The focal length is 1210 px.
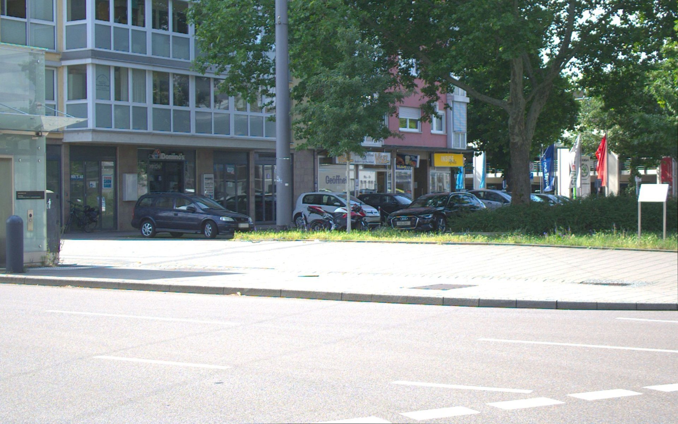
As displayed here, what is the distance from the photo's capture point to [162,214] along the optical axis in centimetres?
4089

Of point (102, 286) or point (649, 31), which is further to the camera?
point (649, 31)

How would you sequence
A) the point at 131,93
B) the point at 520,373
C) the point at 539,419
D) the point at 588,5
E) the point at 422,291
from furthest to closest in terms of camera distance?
1. the point at 131,93
2. the point at 588,5
3. the point at 422,291
4. the point at 520,373
5. the point at 539,419

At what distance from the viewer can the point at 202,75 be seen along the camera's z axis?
152 feet

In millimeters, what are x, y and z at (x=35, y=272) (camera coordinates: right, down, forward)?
(-5454, 1157, 21900)

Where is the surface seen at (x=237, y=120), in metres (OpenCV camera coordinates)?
(-3.95, -3.45, 48.22)

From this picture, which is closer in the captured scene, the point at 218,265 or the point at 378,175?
the point at 218,265

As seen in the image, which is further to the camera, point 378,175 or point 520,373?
point 378,175

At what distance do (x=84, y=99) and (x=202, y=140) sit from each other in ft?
17.4

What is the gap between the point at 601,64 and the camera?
47998mm

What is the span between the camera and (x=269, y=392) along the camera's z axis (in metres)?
8.82

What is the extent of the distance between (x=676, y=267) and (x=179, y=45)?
26.9m

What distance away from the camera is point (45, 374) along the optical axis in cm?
987

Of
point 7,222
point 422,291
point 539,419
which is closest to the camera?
point 539,419

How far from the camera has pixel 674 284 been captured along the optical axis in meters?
19.4

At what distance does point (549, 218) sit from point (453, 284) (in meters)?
21.2

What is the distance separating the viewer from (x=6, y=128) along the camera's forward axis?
76.5ft

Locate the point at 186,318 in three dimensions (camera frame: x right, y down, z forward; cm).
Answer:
(-179, 131, 1440)

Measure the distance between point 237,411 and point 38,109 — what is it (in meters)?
17.2

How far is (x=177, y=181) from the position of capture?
4880 centimetres

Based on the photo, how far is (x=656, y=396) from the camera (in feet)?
28.0

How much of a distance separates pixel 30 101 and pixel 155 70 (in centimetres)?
2019

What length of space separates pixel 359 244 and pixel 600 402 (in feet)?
68.9
